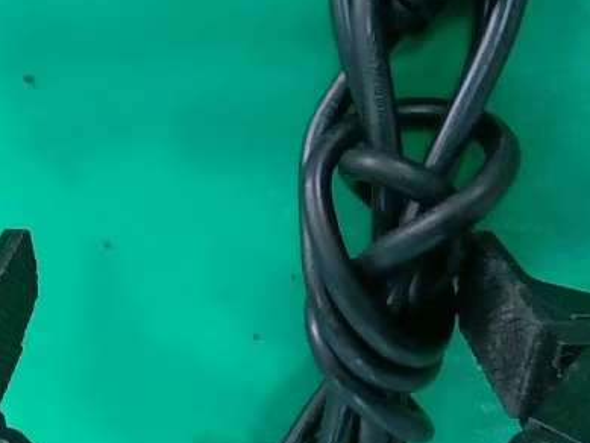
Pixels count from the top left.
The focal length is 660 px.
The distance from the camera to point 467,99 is 5.1 in.
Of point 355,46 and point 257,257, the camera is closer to point 355,46.
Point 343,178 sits 5.9 in from the camera.
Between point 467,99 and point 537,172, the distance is 1.4 in.
